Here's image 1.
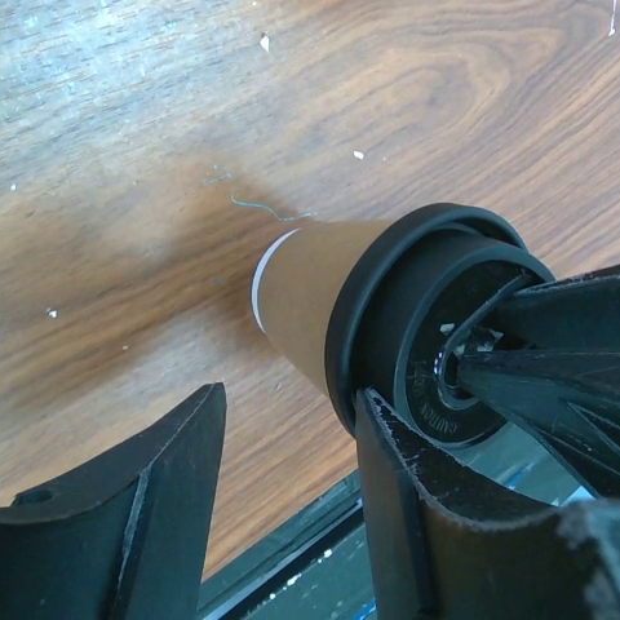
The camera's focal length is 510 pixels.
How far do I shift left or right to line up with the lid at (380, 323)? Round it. Right: 3 centimetres.
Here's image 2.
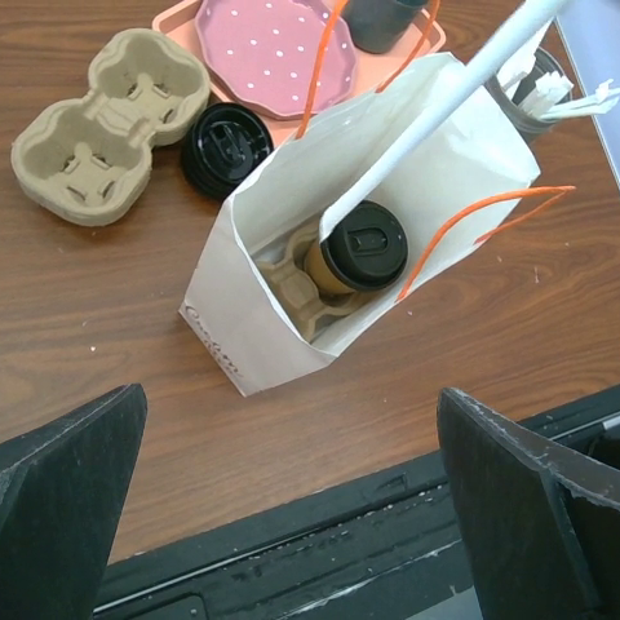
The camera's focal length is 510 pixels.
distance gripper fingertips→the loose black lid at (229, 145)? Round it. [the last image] 44 centimetres.
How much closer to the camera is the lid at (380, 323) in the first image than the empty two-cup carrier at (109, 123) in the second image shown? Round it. 33 centimetres.
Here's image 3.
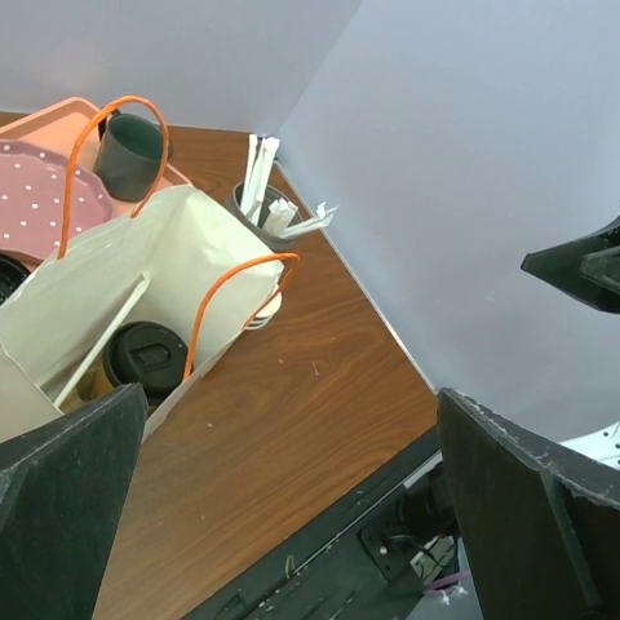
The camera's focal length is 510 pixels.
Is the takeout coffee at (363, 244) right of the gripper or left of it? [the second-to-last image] Right.
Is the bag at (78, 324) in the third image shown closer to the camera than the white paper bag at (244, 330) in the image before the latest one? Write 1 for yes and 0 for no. 0
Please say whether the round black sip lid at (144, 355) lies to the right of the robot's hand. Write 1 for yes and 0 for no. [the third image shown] 0
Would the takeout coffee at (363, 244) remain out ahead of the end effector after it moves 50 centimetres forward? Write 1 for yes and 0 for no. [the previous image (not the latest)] 0
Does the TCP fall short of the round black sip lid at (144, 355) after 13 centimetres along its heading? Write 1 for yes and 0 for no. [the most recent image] 1
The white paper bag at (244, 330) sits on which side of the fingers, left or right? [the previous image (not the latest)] Left.
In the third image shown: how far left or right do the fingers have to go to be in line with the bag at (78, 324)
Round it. Left: 21 centimetres.
